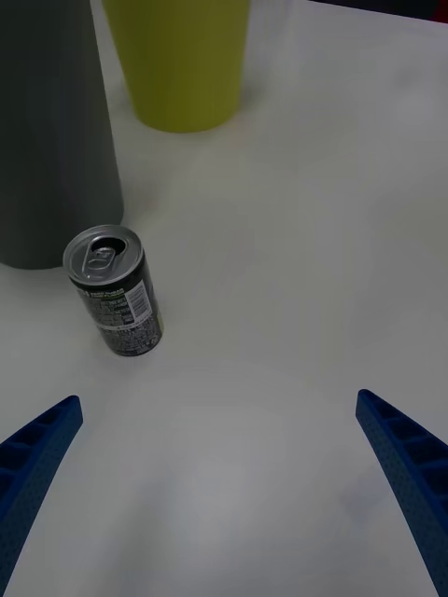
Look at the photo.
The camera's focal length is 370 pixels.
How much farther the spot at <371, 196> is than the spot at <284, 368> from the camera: 12 cm.
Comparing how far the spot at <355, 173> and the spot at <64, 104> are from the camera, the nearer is the spot at <64, 104>.
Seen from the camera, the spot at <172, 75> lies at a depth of 44 cm.
